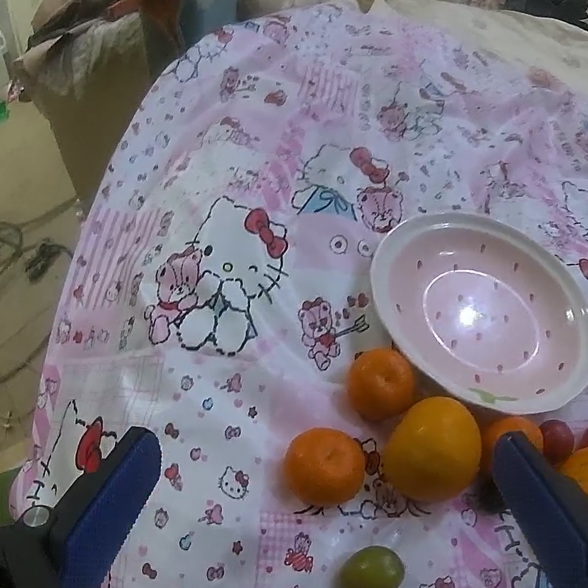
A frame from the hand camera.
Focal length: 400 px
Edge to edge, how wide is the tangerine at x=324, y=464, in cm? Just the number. 4.3
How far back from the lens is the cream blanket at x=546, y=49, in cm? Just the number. 85.8
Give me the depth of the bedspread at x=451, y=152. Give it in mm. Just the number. 414
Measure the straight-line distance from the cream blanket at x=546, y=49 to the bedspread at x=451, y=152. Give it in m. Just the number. 0.940
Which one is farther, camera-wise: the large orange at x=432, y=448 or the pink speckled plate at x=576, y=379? pink speckled plate
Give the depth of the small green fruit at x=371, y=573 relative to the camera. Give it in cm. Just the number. 16.5
